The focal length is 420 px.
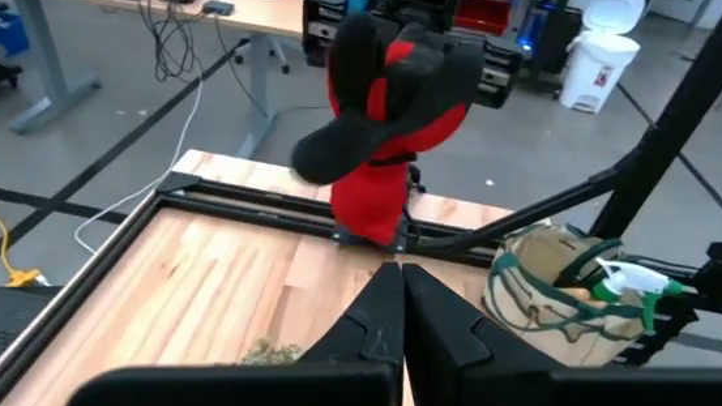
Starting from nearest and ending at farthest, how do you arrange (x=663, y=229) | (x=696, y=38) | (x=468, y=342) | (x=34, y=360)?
(x=468, y=342)
(x=34, y=360)
(x=663, y=229)
(x=696, y=38)

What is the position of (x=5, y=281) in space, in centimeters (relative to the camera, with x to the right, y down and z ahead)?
(-131.8, 29.1, 155.4)

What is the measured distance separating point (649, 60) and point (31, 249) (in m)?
5.695

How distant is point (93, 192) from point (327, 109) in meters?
1.545

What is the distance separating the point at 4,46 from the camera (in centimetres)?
274.1

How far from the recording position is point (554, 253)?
59.4cm

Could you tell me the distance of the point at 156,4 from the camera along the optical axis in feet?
6.027

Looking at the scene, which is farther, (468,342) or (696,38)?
(696,38)

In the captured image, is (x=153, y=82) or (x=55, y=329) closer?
(x=55, y=329)

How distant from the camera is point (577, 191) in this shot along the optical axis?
2.039 feet

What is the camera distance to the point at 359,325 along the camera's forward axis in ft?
0.233

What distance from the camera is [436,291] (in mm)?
85

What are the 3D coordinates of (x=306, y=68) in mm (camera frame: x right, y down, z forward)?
(-450, -1104, 3500)

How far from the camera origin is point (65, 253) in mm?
1693

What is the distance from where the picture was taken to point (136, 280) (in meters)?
0.606

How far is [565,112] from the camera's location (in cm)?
365.1

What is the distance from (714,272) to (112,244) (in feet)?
3.206

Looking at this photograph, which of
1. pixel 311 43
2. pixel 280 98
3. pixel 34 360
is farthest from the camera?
pixel 280 98

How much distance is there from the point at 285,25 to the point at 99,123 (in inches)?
54.75

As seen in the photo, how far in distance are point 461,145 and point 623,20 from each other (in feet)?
6.381

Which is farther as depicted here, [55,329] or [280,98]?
[280,98]

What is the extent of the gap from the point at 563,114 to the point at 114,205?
3415 mm

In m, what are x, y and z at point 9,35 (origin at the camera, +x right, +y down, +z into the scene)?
(-2.298, -1.093, 2.779)
